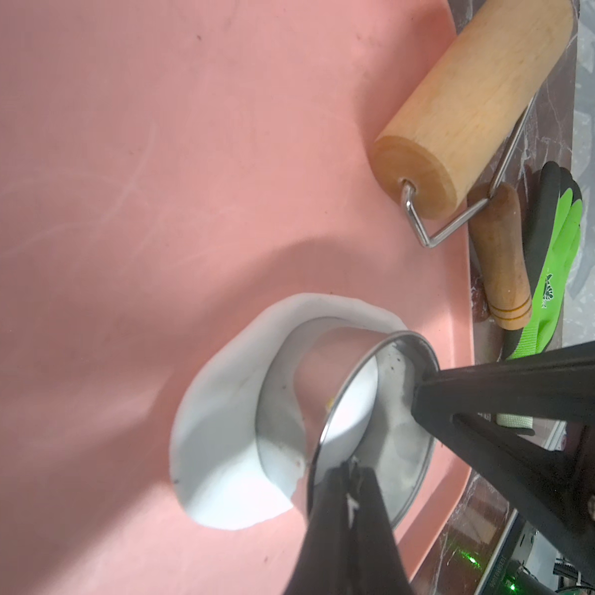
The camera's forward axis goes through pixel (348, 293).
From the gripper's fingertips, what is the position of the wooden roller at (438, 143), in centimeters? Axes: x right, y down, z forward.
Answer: (3.0, -9.9, 1.8)
